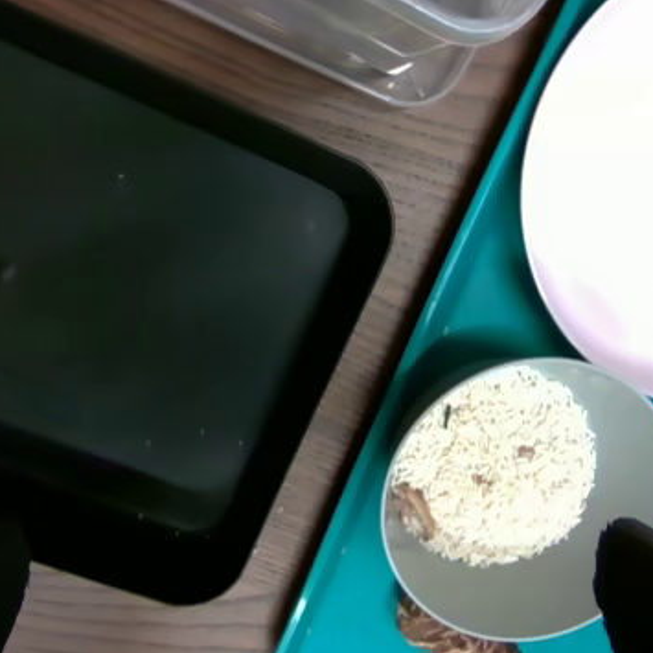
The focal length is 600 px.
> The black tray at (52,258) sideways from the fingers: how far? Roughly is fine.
11 cm to the left.
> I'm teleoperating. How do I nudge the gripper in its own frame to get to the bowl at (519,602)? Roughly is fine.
9 cm to the right / 15 cm down / 11 cm forward.
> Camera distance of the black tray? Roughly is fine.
24 cm.
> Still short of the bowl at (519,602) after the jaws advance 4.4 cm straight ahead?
Yep.
